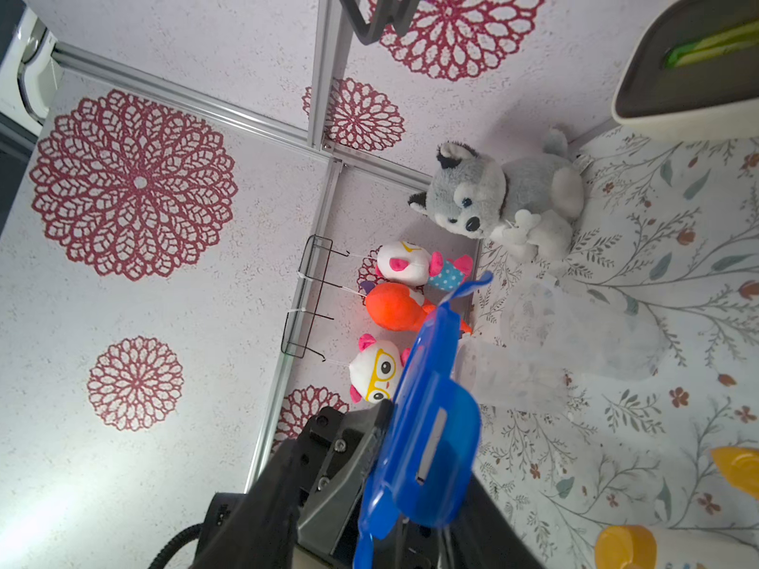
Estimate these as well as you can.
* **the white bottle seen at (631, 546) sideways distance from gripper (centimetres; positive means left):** -17.4
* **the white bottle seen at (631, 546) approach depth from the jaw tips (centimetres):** 5.3
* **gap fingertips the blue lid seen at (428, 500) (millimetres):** 22
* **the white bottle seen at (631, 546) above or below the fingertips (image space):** below
